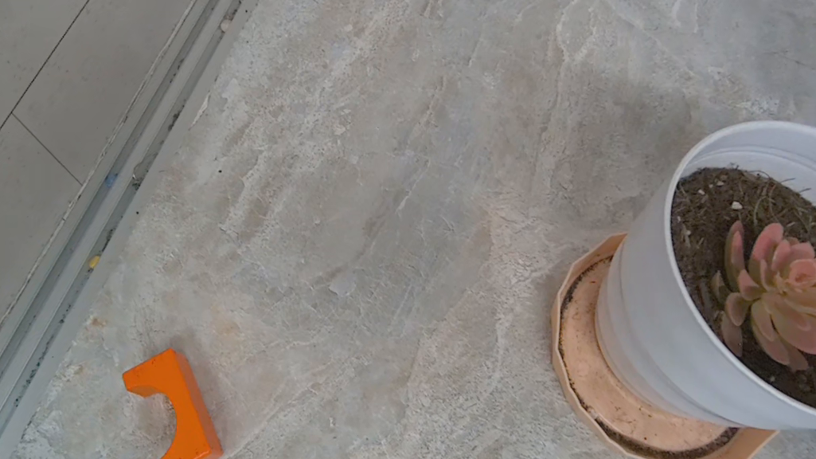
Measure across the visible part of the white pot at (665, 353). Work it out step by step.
True span ≈ 13.4 cm
Edge pixels: (789, 123), (789, 428)
Apparent span = 428 − 123 = 305 px
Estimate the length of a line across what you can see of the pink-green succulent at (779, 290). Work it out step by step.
True span ≈ 5.6 cm
Edge pixels: (764, 352), (793, 237)
Apparent span = √((793 − 764)² + (352 − 237)²) = 119 px
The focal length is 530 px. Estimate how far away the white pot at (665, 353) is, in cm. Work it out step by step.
Distance from the camera = focal length × true span ÷ apparent span = 530 × 13.4 ÷ 305 = 23.3 cm
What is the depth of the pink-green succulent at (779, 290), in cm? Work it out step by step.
Distance from the camera = focal length × true span ÷ apparent span = 530 × 5.6 ÷ 119 = 24.9 cm
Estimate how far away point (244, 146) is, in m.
0.381
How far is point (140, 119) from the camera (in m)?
0.419
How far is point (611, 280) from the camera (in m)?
0.285
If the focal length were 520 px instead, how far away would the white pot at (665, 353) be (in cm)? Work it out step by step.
Distance from the camera = focal length × true span ÷ apparent span = 520 × 13.4 ÷ 305 = 22.8 cm
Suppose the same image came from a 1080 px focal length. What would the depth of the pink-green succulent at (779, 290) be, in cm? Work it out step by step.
Distance from the camera = focal length × true span ÷ apparent span = 1080 × 5.6 ÷ 119 = 50.8 cm
